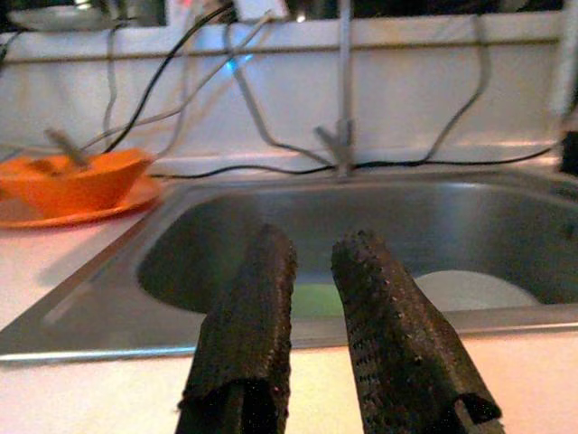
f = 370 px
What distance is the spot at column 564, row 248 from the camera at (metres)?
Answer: The spot at column 564, row 248 sits about 0.417 m away.
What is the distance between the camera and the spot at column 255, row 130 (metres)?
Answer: 0.603 m from the camera.
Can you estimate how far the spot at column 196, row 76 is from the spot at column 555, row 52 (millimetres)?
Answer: It comes to 577 mm.
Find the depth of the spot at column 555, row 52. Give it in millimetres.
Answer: Around 580 mm.
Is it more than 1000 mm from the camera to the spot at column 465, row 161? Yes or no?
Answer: no
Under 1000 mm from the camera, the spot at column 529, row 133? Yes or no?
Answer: yes
